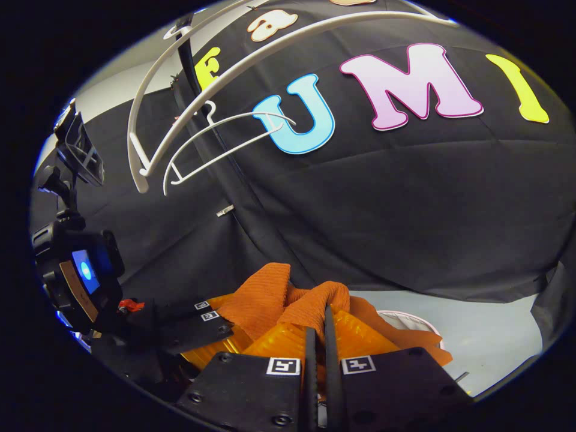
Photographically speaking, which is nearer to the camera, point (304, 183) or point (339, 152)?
point (339, 152)

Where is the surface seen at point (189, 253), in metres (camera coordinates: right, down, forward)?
(-0.601, 0.248, 1.031)

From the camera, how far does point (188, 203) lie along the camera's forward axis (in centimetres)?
95.2

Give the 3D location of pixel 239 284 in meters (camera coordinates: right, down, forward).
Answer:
(-0.320, 0.490, 1.127)

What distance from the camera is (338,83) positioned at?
42.4 cm

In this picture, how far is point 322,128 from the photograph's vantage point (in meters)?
0.553

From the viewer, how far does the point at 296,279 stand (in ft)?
3.699

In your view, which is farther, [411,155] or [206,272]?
[206,272]

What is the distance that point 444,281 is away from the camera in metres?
0.603

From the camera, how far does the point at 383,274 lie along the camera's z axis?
809 mm

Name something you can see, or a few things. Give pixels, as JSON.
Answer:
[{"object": "pale grey floor", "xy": [488, 336]}]

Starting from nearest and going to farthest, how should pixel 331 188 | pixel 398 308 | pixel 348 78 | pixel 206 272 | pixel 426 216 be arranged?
pixel 348 78, pixel 426 216, pixel 331 188, pixel 398 308, pixel 206 272

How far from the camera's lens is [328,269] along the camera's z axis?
105.0 cm

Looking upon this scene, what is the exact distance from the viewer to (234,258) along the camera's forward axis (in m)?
1.068

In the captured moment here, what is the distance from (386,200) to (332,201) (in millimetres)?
206

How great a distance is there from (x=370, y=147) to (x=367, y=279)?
820 mm

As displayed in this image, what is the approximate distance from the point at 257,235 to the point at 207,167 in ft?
1.680

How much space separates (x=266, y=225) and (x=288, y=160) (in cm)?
42.0
